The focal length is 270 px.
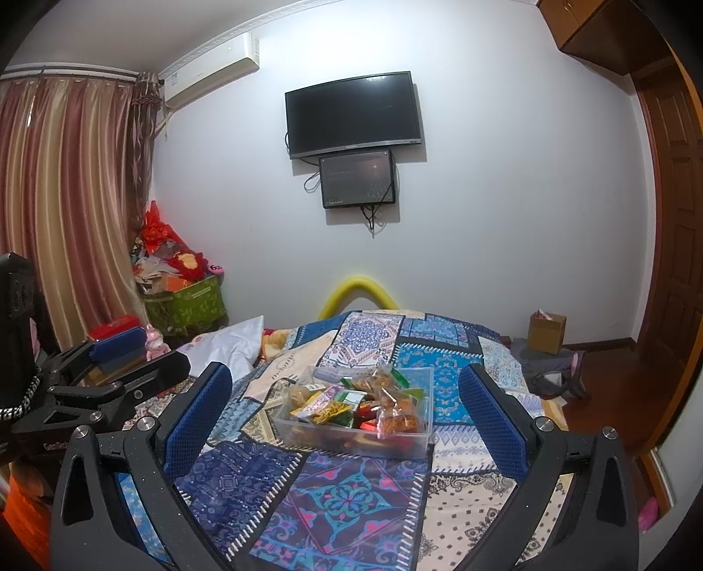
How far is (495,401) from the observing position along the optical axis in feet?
0.28

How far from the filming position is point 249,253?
1.71 meters

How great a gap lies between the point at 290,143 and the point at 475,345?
4.466ft

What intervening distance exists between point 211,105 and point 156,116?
0.64 meters

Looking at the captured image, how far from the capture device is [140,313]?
58.12 inches

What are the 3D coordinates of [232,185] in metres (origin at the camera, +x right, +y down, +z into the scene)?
(-0.738, -0.704, 1.598)

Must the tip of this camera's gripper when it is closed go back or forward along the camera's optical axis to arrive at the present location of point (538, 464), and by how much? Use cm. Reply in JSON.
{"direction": "back", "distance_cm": 8.0}

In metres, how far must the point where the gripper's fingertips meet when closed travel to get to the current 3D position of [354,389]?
0.36

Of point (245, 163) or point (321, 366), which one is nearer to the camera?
point (321, 366)

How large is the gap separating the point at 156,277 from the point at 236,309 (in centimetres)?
65.9

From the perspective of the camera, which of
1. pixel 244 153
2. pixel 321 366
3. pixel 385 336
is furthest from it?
pixel 244 153

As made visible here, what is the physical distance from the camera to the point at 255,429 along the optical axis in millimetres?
472

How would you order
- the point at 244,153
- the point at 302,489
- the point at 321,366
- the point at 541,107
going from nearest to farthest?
the point at 302,489 → the point at 321,366 → the point at 541,107 → the point at 244,153

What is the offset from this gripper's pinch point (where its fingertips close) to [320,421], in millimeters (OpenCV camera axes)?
(-36, 159, 247)

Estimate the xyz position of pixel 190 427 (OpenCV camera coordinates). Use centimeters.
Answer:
(-5.3, 4.7, 7.4)

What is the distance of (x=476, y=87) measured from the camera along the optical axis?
1.04 metres

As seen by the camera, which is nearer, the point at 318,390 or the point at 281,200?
the point at 318,390

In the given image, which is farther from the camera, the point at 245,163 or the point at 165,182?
the point at 165,182

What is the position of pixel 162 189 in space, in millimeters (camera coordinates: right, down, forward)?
(-1490, -837, 1757)

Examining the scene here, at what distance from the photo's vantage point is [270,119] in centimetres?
140.6

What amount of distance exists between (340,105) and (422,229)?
815 mm

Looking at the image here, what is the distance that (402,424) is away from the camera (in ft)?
1.14

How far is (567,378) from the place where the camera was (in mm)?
970

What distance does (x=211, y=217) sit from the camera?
170.7 centimetres

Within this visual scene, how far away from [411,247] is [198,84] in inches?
74.43

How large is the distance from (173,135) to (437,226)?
2.09 m

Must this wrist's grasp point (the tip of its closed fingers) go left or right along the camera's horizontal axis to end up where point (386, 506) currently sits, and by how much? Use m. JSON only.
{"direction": "right", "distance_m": 0.057}
